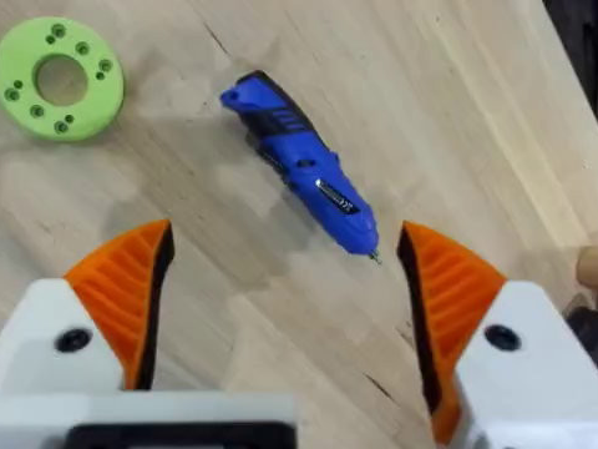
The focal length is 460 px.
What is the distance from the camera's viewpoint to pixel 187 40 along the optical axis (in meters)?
0.388

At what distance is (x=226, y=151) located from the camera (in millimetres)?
427

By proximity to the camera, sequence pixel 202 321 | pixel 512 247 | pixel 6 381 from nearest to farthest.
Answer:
pixel 6 381, pixel 202 321, pixel 512 247

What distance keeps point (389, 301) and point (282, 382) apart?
0.529 ft

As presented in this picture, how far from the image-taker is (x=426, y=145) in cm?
53.7

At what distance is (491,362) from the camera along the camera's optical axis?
11.4 cm

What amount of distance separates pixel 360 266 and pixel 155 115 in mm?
282

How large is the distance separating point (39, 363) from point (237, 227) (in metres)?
0.346

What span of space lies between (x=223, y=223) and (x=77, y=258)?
0.134 meters

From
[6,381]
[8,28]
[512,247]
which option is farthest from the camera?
[512,247]

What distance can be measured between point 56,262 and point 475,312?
359mm

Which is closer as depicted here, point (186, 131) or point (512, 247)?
point (186, 131)

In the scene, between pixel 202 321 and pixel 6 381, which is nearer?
pixel 6 381

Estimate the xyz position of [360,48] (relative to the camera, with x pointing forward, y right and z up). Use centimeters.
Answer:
(46.7, 6.3, 18.1)

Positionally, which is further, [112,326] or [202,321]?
[202,321]

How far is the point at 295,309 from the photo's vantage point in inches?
19.98

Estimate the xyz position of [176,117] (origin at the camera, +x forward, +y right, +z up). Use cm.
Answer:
(39.9, -10.9, 9.5)

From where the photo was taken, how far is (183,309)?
17.65 inches

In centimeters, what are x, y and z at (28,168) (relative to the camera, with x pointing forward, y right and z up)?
(35.5, -21.7, 4.5)

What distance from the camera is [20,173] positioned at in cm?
35.4

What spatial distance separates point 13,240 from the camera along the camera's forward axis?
0.363 m

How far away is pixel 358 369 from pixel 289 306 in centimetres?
13.9

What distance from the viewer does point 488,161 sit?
1.924 feet
